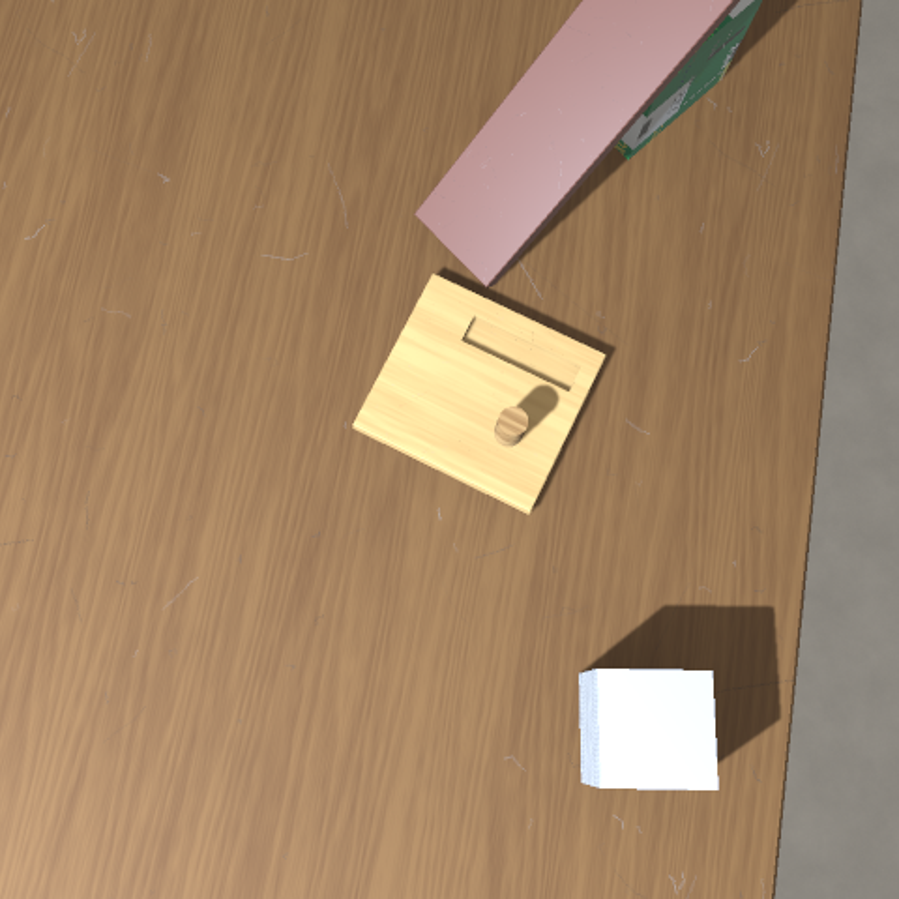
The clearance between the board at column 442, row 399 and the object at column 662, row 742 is 7.7cm.
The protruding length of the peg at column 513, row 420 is 2.2cm.
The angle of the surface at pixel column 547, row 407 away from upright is 90°.
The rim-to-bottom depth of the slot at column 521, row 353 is 0.4cm.
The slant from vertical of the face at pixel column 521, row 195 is 52°.
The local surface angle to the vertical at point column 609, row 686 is 90°.
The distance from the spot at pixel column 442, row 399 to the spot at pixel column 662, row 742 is 18.4cm.
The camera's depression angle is 76°.
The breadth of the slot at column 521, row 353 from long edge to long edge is 1.4cm.
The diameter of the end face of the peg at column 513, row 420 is 1.4cm.
